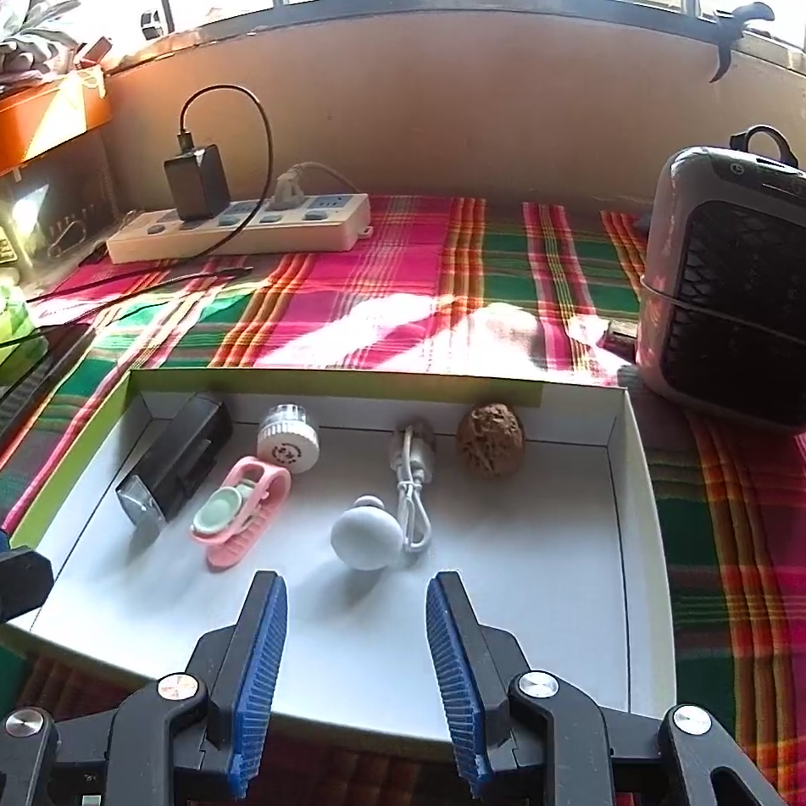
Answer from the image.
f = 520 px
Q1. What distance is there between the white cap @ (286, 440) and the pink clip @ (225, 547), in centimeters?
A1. 5.1 centimeters

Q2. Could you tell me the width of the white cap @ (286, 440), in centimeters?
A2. 2.5 centimeters

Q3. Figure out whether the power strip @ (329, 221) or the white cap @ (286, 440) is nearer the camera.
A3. the white cap

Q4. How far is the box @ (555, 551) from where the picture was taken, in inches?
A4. 7.4 inches

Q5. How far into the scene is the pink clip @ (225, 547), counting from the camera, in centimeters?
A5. 20.7 centimeters

